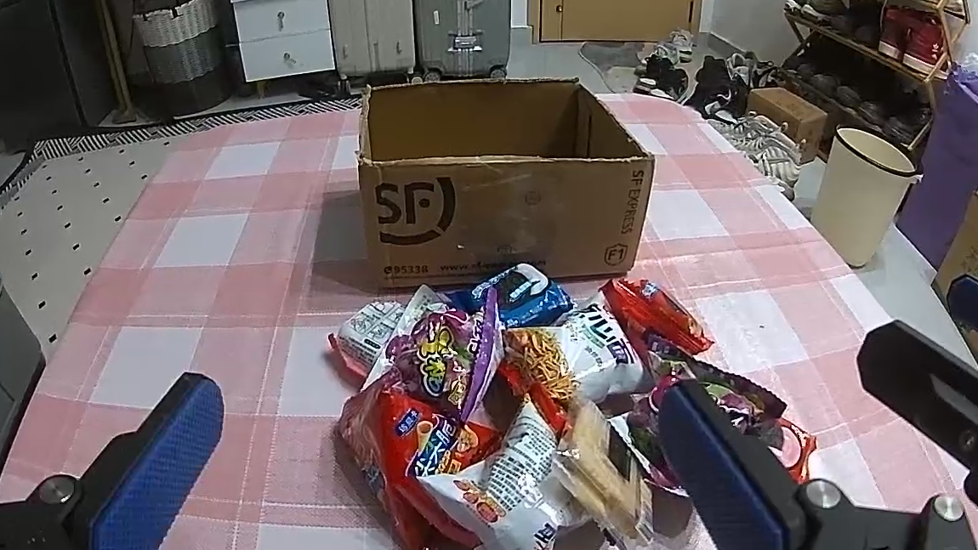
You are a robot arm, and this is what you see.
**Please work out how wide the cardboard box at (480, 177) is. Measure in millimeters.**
240 millimeters

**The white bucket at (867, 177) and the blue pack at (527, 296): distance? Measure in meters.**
1.278 meters

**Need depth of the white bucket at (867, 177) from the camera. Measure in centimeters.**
107.2 centimeters

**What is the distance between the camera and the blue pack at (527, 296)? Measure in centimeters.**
42.2 centimeters

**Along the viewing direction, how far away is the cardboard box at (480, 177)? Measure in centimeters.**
40.5 centimeters

